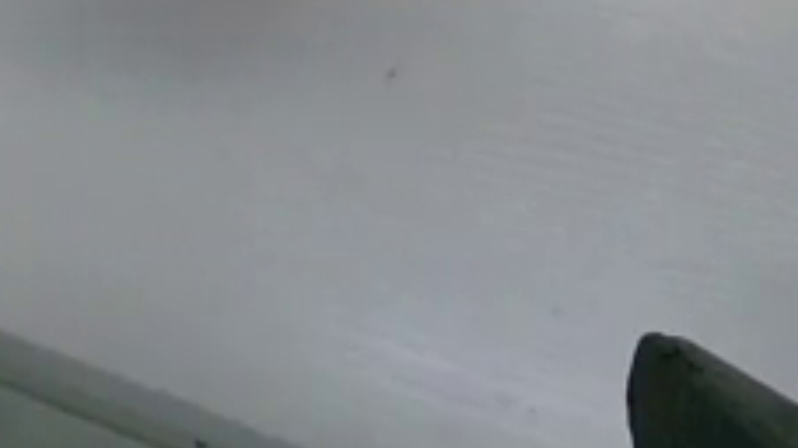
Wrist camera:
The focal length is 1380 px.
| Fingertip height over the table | 19.3 cm |
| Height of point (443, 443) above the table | 0.0 cm |
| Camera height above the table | 31.2 cm |
